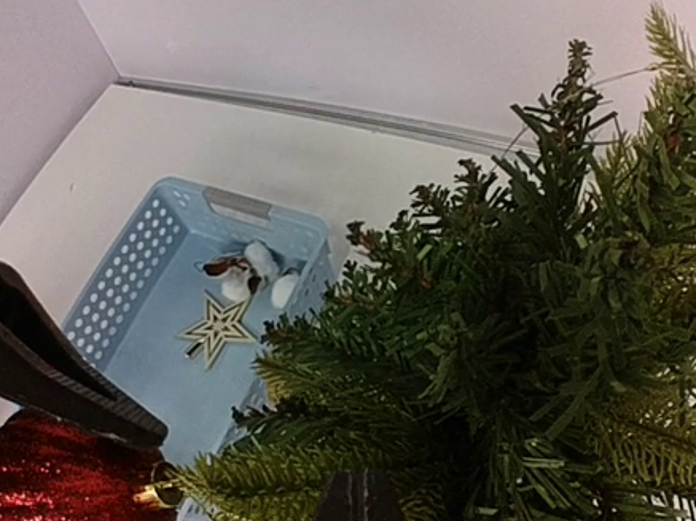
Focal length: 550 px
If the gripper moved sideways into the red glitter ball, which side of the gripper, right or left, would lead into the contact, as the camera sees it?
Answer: left
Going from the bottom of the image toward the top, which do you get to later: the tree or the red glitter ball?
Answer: the tree
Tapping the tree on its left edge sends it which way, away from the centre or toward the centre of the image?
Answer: away from the centre
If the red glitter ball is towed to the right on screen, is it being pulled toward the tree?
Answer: yes
